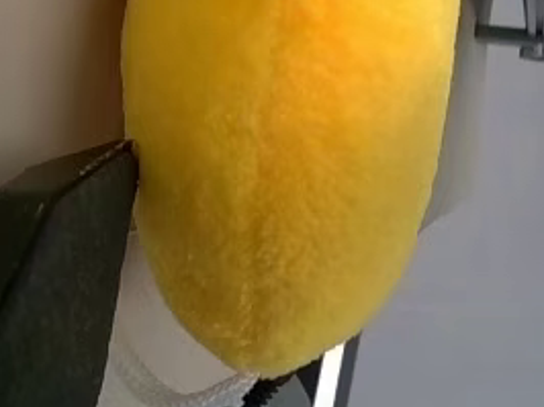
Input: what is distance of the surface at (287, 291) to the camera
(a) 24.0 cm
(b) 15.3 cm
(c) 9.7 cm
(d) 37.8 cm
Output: c
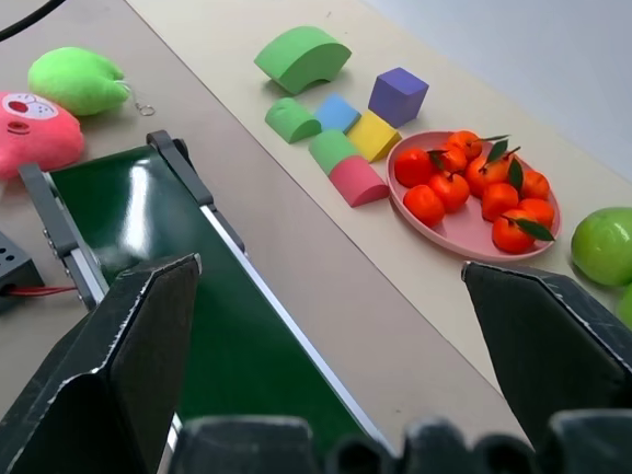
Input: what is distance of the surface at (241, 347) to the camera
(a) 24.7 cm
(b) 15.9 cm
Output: a
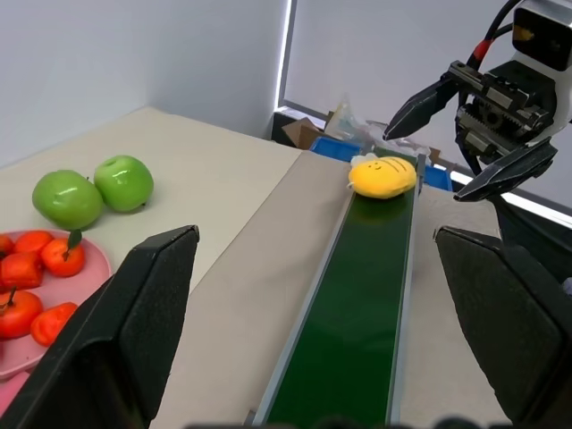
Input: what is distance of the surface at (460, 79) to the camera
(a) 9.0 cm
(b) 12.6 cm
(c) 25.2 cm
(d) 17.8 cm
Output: c
